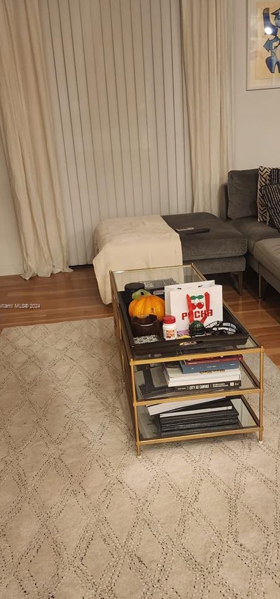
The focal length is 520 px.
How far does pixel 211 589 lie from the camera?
144 cm

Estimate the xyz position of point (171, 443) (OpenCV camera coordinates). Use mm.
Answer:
(132, 594, 2128)

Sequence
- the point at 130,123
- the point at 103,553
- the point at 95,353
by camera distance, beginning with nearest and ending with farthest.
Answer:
1. the point at 103,553
2. the point at 95,353
3. the point at 130,123

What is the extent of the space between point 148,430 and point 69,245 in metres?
2.86

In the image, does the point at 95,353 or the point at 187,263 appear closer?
the point at 95,353

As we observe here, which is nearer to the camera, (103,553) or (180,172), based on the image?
(103,553)

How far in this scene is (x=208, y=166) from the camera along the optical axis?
4467 mm

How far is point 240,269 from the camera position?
3709 mm

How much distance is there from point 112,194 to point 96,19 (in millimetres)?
1362

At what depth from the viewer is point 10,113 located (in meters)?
4.13

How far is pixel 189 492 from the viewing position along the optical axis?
1.83 m

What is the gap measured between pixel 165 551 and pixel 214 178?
3.50m

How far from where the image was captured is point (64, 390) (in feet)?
8.48

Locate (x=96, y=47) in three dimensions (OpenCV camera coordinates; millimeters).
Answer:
(-347, -2014, 4176)

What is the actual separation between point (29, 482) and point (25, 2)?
357 centimetres

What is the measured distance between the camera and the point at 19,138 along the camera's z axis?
4.18 metres

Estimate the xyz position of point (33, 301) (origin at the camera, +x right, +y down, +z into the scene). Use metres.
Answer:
(-0.81, 0.01, 3.93)

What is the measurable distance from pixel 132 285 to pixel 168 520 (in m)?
1.16

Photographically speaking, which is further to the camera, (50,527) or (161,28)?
(161,28)

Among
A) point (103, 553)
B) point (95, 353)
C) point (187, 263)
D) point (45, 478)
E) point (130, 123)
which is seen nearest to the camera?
point (103, 553)

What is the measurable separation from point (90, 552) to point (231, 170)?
11.6 ft

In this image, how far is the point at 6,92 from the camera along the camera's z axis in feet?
13.4

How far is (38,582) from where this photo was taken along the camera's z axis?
1.51 metres
